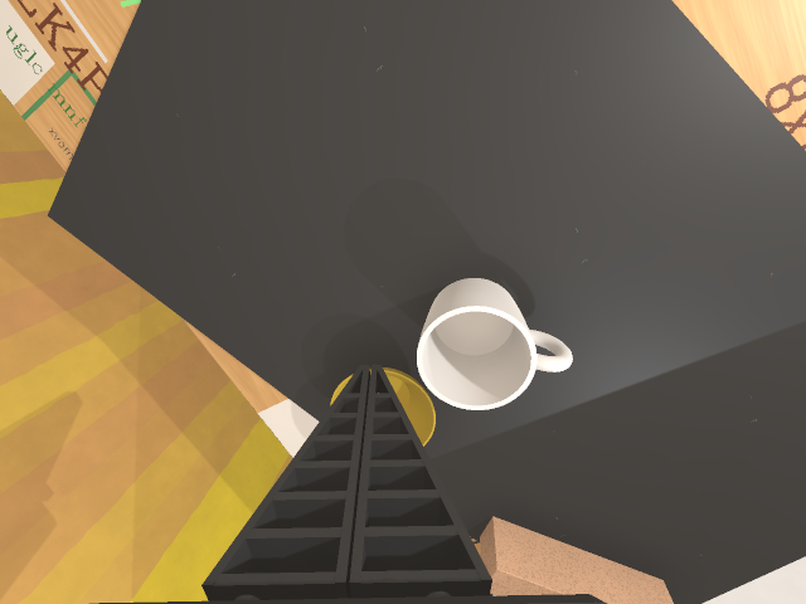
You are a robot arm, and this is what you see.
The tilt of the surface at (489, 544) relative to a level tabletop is 89 deg.
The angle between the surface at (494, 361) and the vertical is 5 deg.
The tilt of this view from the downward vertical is 23 deg.
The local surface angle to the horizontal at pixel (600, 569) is 90 deg.
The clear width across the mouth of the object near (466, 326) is 2.6 in.
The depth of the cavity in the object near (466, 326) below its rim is 2.4 in.
